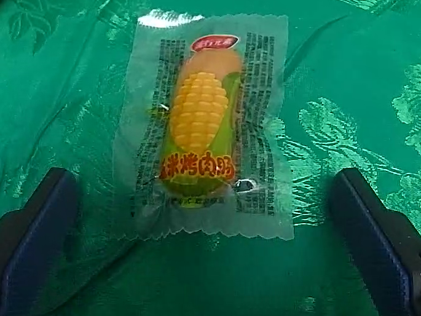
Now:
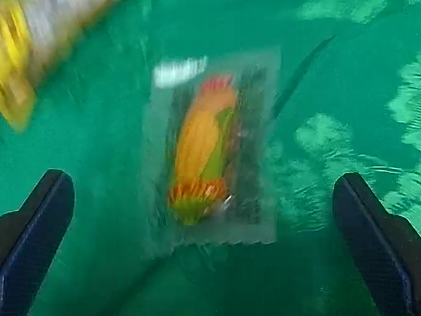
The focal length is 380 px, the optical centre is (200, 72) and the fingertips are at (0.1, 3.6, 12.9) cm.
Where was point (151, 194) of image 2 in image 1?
[132, 159]
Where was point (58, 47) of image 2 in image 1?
out of view
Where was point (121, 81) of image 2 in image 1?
[95, 17]
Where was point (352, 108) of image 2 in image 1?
[356, 99]
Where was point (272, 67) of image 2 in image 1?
[279, 38]
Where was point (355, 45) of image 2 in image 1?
[360, 34]
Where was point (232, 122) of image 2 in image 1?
[239, 91]
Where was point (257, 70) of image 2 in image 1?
[263, 38]
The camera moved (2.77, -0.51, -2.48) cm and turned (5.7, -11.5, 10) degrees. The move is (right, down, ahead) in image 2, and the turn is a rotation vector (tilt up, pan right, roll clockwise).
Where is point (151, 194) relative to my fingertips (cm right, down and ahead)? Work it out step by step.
Match in image 1: (132, 159)
Lens distortion: small
Corrected for the turn = (132, 159) rotated by (-5.7, 11.5, -10) degrees = (228, 203)
Parallax in x = 228 - 151 = 77 px
Pixels from centre = 228 - 200 = 28 px
Depth = (focal length * move right - pixels from centre * move ahead) / parallax = (380 * 2.77 - 28 * (-2.48)) / 77 = (1052.6 - (-69.44)) / 77 = 1122.04 / 77 = 14.6 cm
Right of the camera = (x - centre x) * depth / focal length = (151 - 200) * 14.6 / 380 = -1.9 cm
Down from the camera = (y - centre y) * depth / focal length = (194 - 72) * 14.6 / 380 = 4.7 cm
From the fingertips = (right, down, depth) - fingertips = (-1.9, 4.7, 14.6) - (0.1, 3.6, 12.9) = (-2.0, 1.1, 1.7) cm
If I closed now, would that point be between the fingertips? maybe
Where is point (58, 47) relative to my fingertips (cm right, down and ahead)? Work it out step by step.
Match in image 1: out of view, so can't triangulate
Estimated depth ~ 23.6 cm
Right of the camera ~ -9.3 cm
Down from the camera ~ -1.7 cm
From the fingertips = (right, down, depth) - fingertips = (-9.3, -1.7, 23.6) - (0.1, 3.6, 12.9) = (-9.4, -5.3, 10.7) cm
If I closed now, would that point be between the fingertips? no
